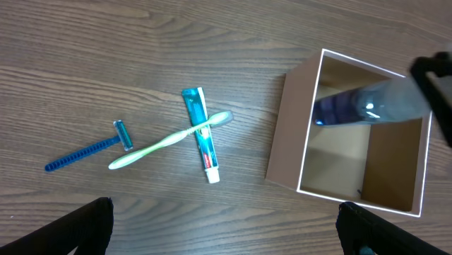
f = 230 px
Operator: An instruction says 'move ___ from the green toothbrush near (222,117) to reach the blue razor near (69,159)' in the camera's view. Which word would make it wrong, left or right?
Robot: right
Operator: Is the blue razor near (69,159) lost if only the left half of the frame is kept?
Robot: no
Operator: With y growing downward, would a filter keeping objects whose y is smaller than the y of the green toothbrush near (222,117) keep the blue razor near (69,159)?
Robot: no
